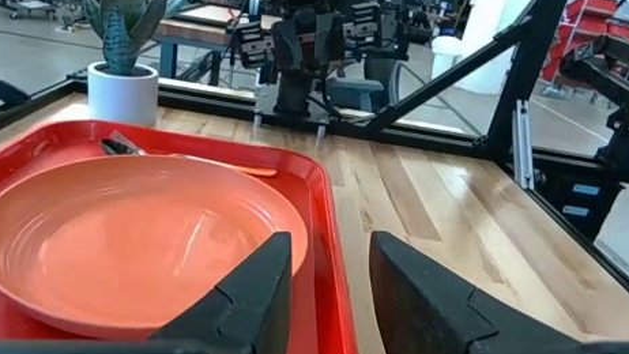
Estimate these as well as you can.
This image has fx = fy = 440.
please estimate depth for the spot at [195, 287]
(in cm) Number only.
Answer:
33.8
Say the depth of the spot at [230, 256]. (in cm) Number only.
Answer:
38.2
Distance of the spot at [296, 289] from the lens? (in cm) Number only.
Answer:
36.1
